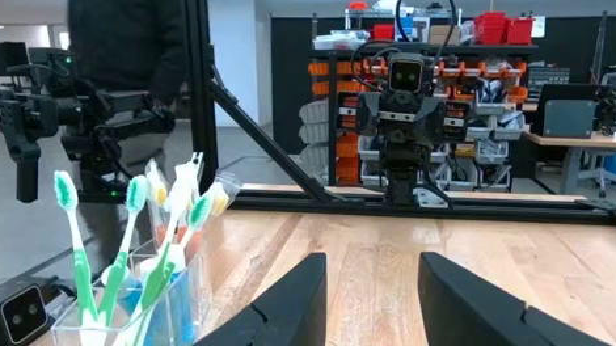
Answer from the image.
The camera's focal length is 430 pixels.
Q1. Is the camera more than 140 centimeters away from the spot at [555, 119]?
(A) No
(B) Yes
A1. B

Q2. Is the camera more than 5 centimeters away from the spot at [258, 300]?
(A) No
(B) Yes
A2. B

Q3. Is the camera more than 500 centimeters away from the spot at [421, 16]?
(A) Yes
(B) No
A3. B

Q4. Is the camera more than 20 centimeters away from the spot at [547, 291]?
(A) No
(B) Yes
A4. B

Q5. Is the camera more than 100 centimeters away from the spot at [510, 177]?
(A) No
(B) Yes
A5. B

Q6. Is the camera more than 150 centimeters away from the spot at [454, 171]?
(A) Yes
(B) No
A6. A

